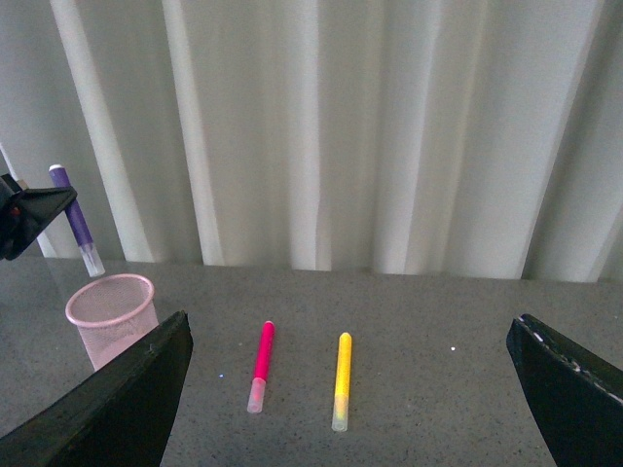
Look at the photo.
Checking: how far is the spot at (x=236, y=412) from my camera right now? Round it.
The z-distance from the camera to the spot at (x=236, y=412) is 41 cm.

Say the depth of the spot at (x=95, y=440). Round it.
From the viewpoint of this photo, the spot at (x=95, y=440) is 6 cm away.

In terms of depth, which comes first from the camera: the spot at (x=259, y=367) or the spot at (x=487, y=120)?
Of the spot at (x=259, y=367) and the spot at (x=487, y=120), the shallower in depth is the spot at (x=259, y=367).

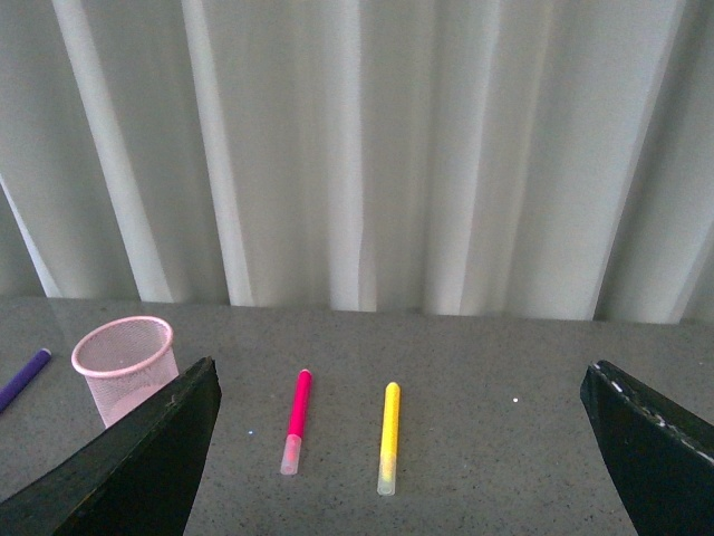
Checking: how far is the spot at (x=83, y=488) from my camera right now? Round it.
The z-distance from the camera to the spot at (x=83, y=488) is 6 cm.

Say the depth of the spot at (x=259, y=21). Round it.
From the viewpoint of this photo, the spot at (x=259, y=21) is 50 cm away.

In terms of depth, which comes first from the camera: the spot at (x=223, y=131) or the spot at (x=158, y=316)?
Of the spot at (x=223, y=131) and the spot at (x=158, y=316), the shallower in depth is the spot at (x=223, y=131).

